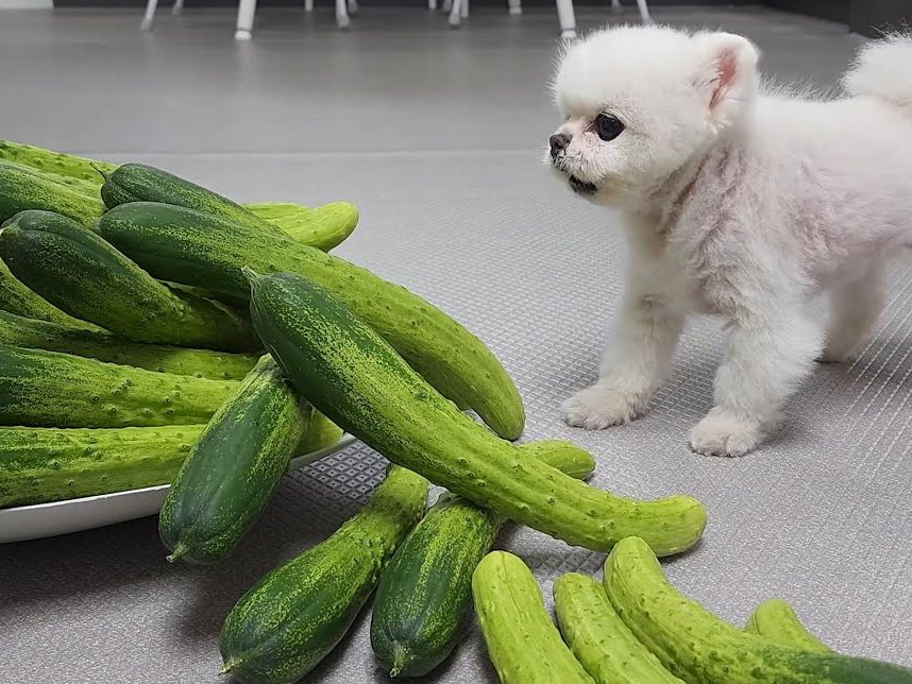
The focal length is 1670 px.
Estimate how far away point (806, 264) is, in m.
0.870
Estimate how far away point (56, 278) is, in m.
0.728
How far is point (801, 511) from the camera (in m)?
0.796
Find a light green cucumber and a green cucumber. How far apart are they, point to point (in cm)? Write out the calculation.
Light green cucumber: at (344, 280), depth ≈ 78.4 cm
Green cucumber: at (441, 427), depth ≈ 71.7 cm
Difference across the image ≈ 7.7 cm
Depth difference = 78.4 − 71.7 = 6.7 cm
Total distance = √(difference across the image² + depth difference²) = √(7.7² + 6.7²) = 10.2 cm
